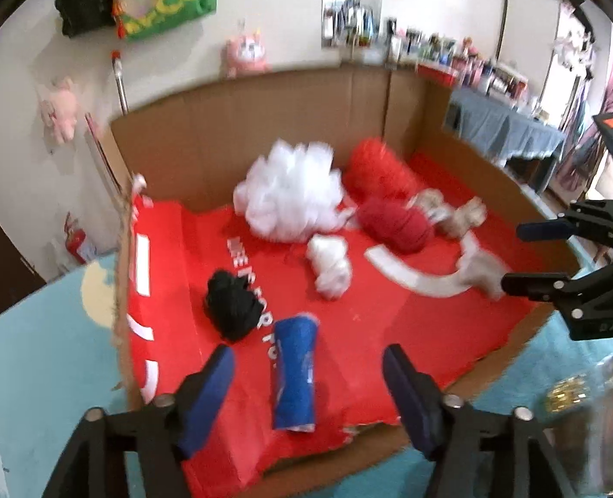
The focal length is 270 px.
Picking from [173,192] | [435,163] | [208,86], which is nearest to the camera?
[208,86]

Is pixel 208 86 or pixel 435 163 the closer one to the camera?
pixel 208 86

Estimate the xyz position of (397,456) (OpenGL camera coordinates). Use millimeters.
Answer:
(60, -132, -124)

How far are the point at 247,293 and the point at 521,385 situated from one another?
0.242 m

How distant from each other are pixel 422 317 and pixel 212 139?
0.784ft

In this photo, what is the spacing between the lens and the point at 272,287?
0.690 feet

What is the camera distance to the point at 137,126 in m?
0.177

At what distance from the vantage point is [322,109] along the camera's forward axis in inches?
9.62

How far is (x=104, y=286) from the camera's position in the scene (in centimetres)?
21.4

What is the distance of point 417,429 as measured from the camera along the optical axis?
0.202ft

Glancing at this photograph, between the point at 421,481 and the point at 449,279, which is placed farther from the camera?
the point at 449,279

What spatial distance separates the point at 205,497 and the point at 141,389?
0.067m

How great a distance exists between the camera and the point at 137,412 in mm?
61

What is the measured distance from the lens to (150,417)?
57 mm

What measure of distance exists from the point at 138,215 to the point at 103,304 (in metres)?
0.096

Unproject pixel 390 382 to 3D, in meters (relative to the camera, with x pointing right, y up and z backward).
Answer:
(0.034, -0.053, -0.093)

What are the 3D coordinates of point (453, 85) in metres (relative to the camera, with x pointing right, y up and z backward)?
(0.601, 0.706, -0.829)

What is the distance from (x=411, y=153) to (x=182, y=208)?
0.298 meters

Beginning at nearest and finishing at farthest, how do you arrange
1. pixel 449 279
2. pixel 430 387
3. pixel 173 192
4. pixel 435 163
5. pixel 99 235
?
pixel 430 387 → pixel 449 279 → pixel 173 192 → pixel 435 163 → pixel 99 235

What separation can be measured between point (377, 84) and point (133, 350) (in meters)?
0.319

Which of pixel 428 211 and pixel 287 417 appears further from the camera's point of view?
pixel 428 211

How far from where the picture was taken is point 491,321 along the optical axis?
18.4 cm

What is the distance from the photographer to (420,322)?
0.615 ft
